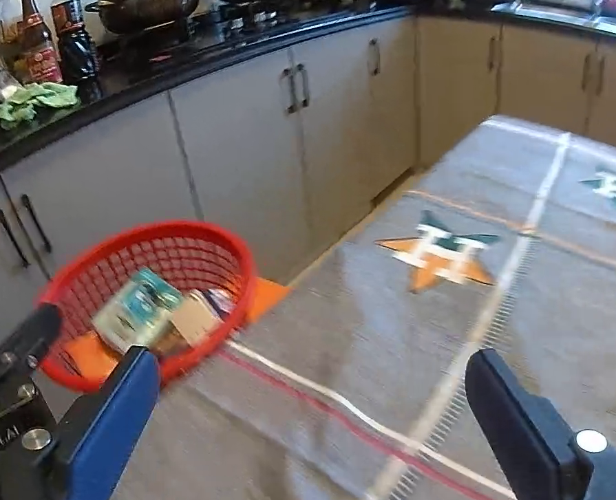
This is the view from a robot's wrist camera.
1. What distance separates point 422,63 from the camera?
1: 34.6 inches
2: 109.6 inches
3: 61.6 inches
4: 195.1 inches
3
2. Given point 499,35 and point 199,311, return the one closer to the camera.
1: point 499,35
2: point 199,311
2
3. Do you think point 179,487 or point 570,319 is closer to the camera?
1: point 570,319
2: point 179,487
2
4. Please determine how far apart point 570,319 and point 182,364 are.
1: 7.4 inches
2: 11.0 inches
2
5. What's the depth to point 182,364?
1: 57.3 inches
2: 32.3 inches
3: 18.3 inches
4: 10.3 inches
4
